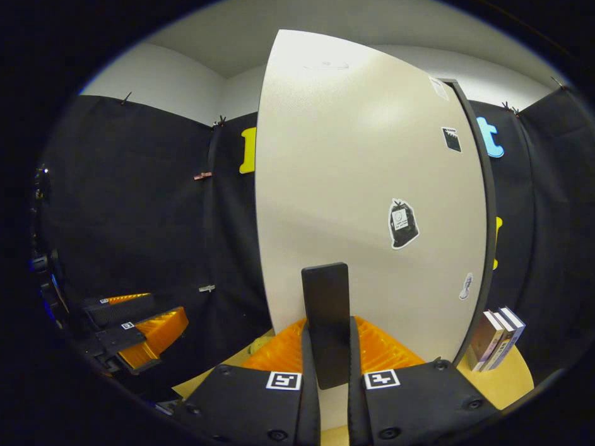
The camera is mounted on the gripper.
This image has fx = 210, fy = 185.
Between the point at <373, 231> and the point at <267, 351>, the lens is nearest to the point at <267, 351>.
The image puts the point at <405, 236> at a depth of 163 millimeters.
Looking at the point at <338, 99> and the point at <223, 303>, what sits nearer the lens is the point at <338, 99>.
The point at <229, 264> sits 799 millimeters from the camera.
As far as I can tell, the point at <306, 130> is 150 millimeters from the camera.
